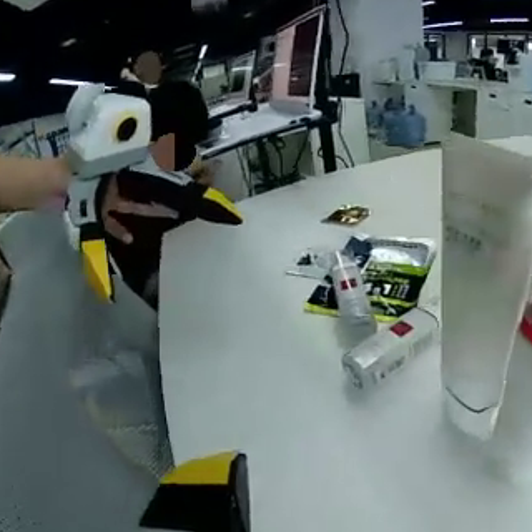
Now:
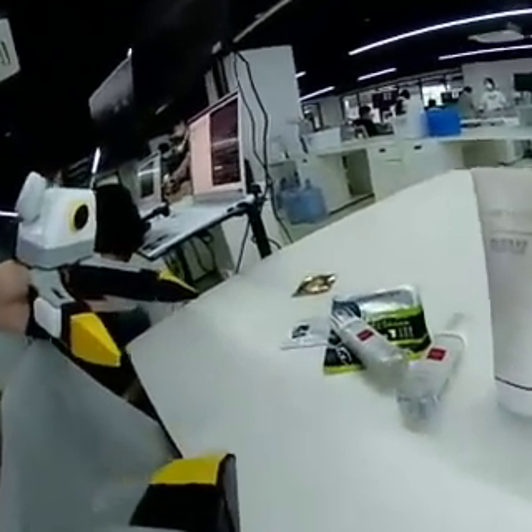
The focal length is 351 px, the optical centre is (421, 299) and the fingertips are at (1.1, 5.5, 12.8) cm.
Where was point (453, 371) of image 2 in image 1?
[414, 352]
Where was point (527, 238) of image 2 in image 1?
[483, 238]
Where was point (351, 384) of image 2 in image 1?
[322, 330]
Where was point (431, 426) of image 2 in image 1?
[370, 408]
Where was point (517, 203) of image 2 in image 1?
[480, 193]
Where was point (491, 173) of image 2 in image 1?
[466, 150]
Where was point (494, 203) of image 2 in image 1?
[453, 185]
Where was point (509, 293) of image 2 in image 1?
[458, 296]
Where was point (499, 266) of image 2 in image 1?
[449, 260]
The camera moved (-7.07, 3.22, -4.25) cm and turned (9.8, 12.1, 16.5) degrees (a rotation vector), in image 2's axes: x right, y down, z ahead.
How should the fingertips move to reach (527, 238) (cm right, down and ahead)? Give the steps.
Same point in image 1: (483, 238)
Lens distortion: small
Without the rotation = (483, 238) rotated by (-9.8, -12.1, -16.5) degrees = (398, 294)
Parallax in x = 398 - 527 = -129 px
Pixels from centre = 398 - 421 = -23 px
Depth = (focal length · move right - pixels from centre · move ahead) / parallax = (351 · (-7.07) - (-23) · (-4.25)) / (-129) = (-2481.57 - 97.75) / (-129) = -2579.32 / (-129) = 20.0 cm
Right of the camera ≈ 6.4 cm
Down from the camera ≈ -3.7 cm
From the fingertips = (right, down, depth) - fingertips = (6.4, -3.7, 20.0) - (1.1, 5.5, 12.8) = (5.3, -9.2, 7.2) cm
Between the fingers? no
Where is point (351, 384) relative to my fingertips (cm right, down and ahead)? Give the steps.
Same point in image 1: (322, 330)
Lens distortion: small
Without the rotation = (322, 330) rotated by (-9.8, -12.1, -16.5) degrees = (255, 439)
Parallax in x = 255 - 351 = -96 px
Pixels from centre = 255 - 421 = -166 px
Depth = (focal length · move right - pixels from centre · move ahead) / parallax = (351 · (-7.07) - (-166) · (-4.25)) / (-96) = (-2481.57 - 705.5) / (-96) = -3187.07 / (-96) = 33.2 cm
Right of the camera ≈ -6.8 cm
Down from the camera ≈ 8.3 cm
From the fingertips = (right, down, depth) - fingertips = (-6.8, 8.3, 33.2) - (1.1, 5.5, 12.8) = (-7.9, 2.8, 20.4) cm
Between the fingers? no
